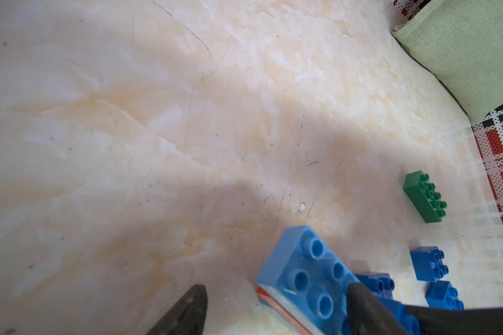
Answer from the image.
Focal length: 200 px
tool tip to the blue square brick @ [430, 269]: 227 mm
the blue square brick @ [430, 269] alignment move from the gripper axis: 176 mm right, 102 mm down
